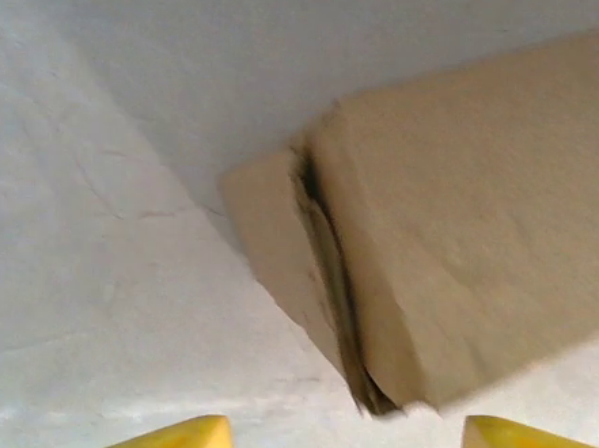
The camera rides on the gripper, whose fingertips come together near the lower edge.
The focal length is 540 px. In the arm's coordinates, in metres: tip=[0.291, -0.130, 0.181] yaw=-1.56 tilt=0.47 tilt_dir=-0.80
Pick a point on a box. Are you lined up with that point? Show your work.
Box: at (474, 217)
Where the gripper would land: (223, 277)
Offset right in the picture ≈ 0.018 m
Offset up in the picture ≈ 0.040 m
Picture right, in the arm's axes = (cos(yaw), sin(yaw)) = (cos(-1.56), sin(-1.56)) = (0.011, -1.000)
Picture up, in the arm's axes = (-sin(yaw), cos(yaw)) = (1.000, 0.011)
Move = offset right * picture right + offset up * picture up = 0.018 * (0.011, -1.000) + 0.040 * (1.000, 0.011) = (0.040, -0.018) m
New position = tip + move = (0.291, -0.130) + (0.040, -0.018) = (0.331, -0.148) m
Length of the move = sqrt(0.040^2 + (-0.018)^2) = 0.044 m
Lined up (within 0.02 m)? 0.044 >= 0.02, so no
